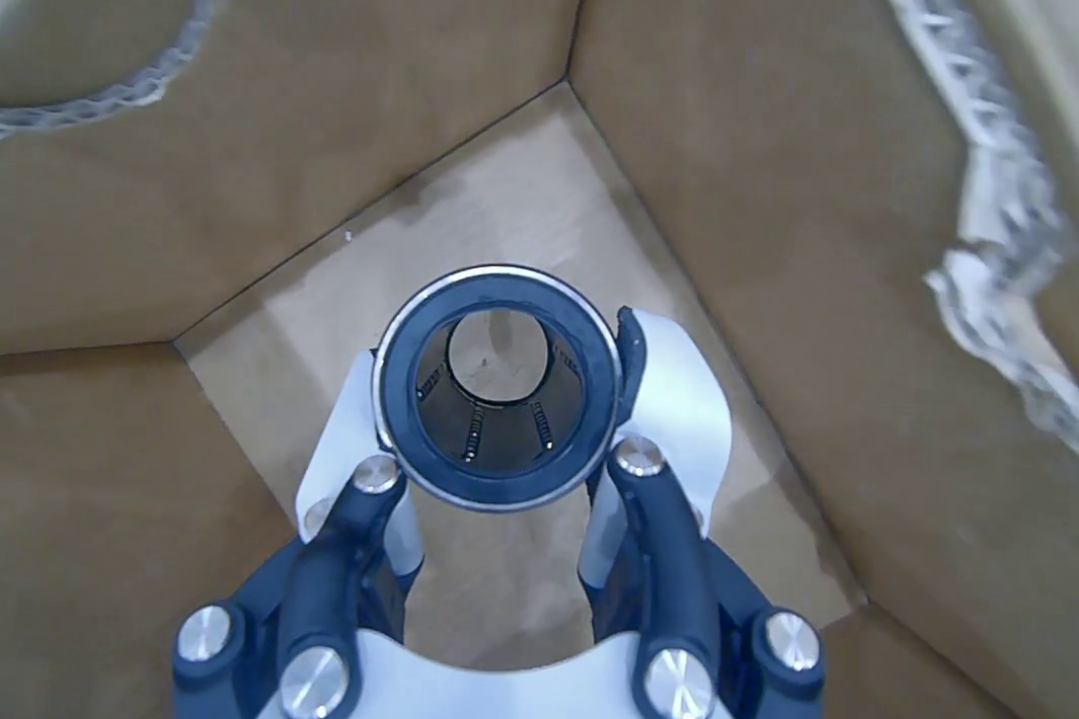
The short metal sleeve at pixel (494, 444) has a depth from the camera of 0.110 meters.
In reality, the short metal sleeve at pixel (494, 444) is 0.049 meters wide.
